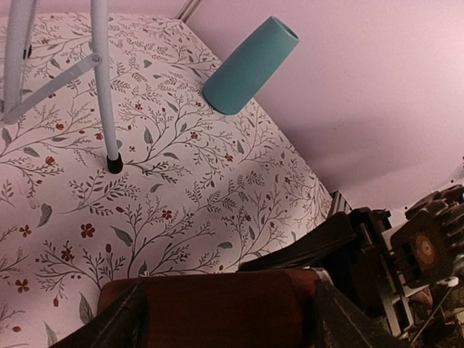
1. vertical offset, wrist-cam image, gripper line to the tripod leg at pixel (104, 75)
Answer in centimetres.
8.2 up
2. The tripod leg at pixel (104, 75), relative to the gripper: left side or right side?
left
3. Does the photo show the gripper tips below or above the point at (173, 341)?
above
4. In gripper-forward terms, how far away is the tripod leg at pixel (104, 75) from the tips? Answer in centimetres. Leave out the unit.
13.2
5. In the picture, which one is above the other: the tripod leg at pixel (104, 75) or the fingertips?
the tripod leg at pixel (104, 75)
